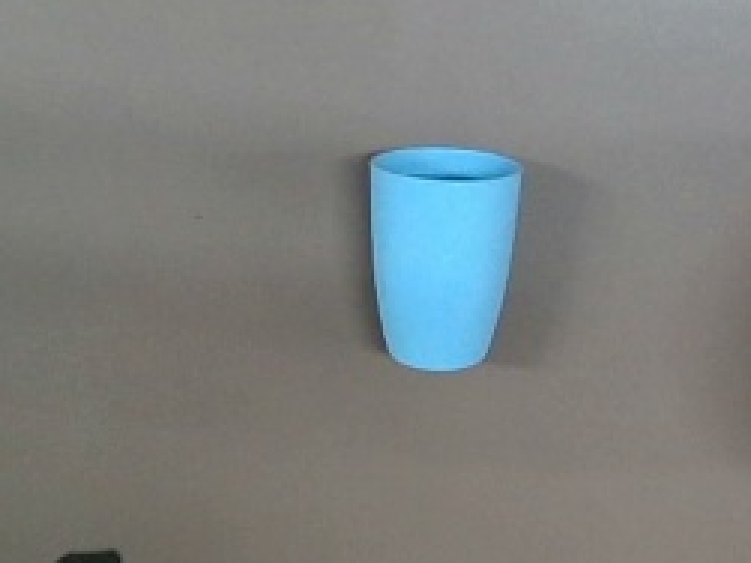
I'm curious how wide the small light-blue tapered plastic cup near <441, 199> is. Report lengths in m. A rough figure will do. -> 0.07 meters
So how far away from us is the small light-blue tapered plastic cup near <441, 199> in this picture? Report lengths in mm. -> 576 millimeters
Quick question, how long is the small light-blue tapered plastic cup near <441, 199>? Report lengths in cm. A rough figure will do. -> 12 centimeters
